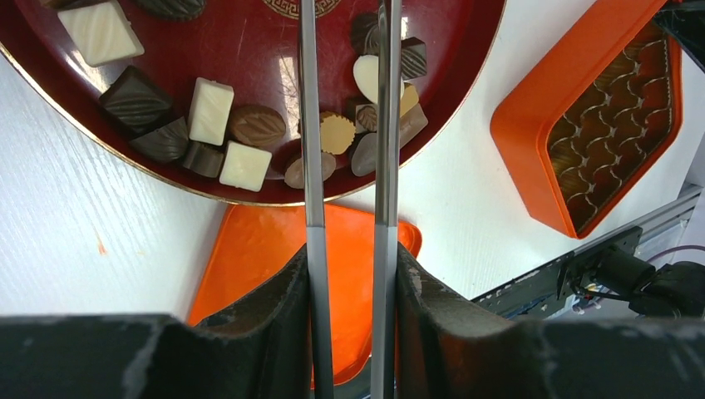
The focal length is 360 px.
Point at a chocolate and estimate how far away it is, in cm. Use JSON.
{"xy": [135, 101], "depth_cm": 18.4}
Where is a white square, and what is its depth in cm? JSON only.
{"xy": [245, 165], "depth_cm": 22.5}
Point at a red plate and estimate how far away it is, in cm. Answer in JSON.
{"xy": [231, 47], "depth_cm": 21.0}
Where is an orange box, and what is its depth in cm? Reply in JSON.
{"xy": [574, 176], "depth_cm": 38.3}
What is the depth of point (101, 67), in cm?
18.4
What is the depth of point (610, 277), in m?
0.54
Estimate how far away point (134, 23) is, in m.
0.18
